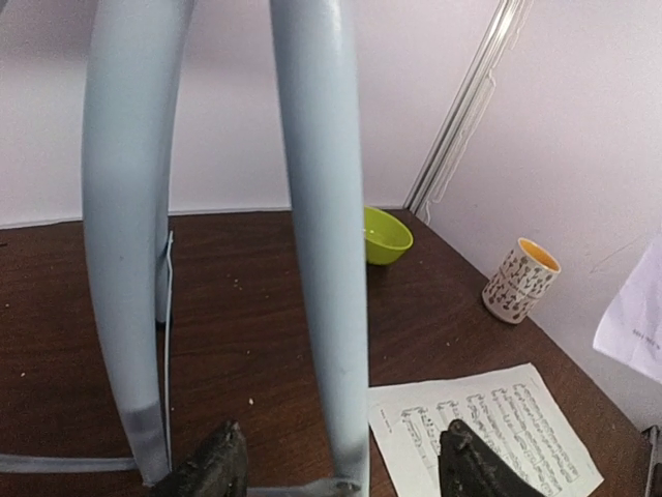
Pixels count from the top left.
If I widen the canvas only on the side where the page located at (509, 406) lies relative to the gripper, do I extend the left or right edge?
right

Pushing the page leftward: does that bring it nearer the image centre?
yes

